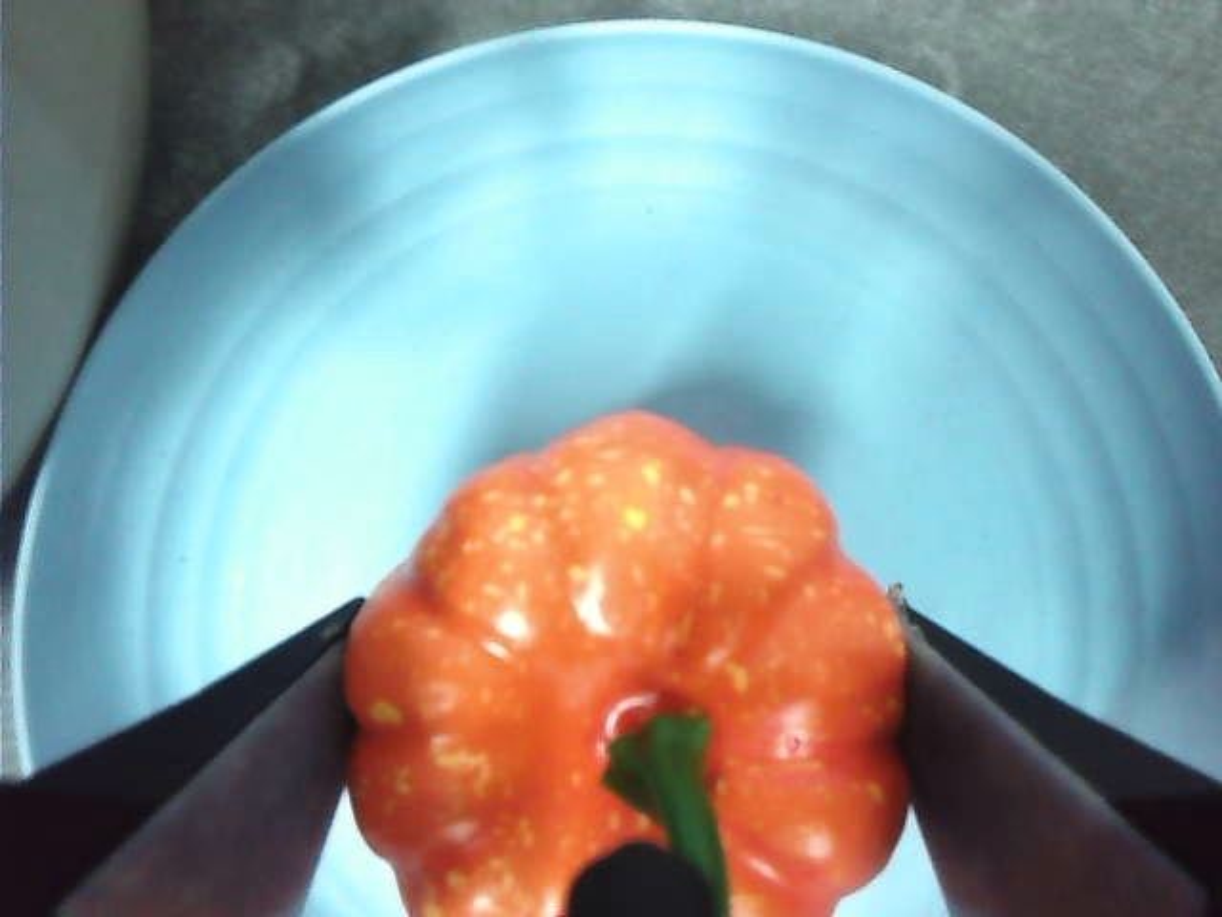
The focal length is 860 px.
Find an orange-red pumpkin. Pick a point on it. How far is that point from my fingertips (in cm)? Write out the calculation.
Where the fingertips would meet: pixel (625, 622), depth ~ 13.4 cm
Orange-red pumpkin: pixel (631, 554), depth ~ 10.6 cm
Ahead = object depth - fingertip depth = 10.6 - 13.4 = -2.8 cm
Right of the fingertips ~ 0.1 cm
Down from the fingertips ~ -1.4 cm
Total distance = sqrt(ahead**2 + right**2 + down**2) = sqrt((-2.8)**2 + 0.1**2 + (-1.4)**2) = 3.1 cm
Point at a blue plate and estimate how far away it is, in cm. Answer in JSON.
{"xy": [669, 230], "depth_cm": 16.2}
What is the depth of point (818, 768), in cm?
10.3
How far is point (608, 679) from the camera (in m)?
0.104
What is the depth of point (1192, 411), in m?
0.143
